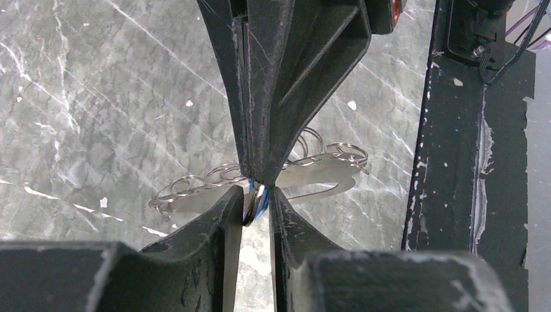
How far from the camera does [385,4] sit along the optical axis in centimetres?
11.8

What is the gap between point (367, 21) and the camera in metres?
0.12

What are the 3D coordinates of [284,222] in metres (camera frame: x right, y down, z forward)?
(0.003, 0.021, 0.096)

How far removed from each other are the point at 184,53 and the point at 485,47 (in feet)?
1.09

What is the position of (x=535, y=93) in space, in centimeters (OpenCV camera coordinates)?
(29.3, -7.1, 34.4)

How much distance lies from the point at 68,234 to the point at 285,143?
20.5 centimetres

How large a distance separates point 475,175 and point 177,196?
0.934 ft

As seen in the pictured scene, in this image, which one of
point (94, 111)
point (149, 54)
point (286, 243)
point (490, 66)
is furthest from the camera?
point (490, 66)

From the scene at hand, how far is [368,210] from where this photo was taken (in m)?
0.28

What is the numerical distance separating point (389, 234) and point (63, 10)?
37.6cm

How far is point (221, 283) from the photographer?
0.279 feet

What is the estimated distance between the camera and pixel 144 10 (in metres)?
0.30

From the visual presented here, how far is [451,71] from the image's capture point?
0.34 m

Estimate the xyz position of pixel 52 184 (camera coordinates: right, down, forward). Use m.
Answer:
(-0.182, 0.023, 0.238)

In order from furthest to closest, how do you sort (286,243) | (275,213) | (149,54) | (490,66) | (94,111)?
(490,66), (149,54), (94,111), (275,213), (286,243)

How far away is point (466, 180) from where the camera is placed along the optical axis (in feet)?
0.98

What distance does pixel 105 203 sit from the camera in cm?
24.1

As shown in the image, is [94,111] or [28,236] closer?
[28,236]

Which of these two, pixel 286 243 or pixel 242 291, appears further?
pixel 242 291

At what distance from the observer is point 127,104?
0.27 m

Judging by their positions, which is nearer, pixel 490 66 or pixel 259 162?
pixel 259 162

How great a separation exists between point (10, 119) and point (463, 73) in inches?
17.73

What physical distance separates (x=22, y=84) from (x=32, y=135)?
51 mm
